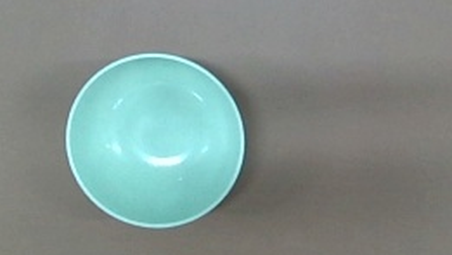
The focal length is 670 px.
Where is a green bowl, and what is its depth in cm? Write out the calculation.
Pixel: (153, 125)
Endpoints: (66, 141), (243, 141)
Span in the image = 243 - 66 = 177 px
True span ≈ 13.8 cm
Depth = focal length * true span / span in the image = 670 * 13.8 / 177 = 52.2 cm
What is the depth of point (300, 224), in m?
0.569
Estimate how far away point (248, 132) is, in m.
0.561
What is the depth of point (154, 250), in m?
0.576
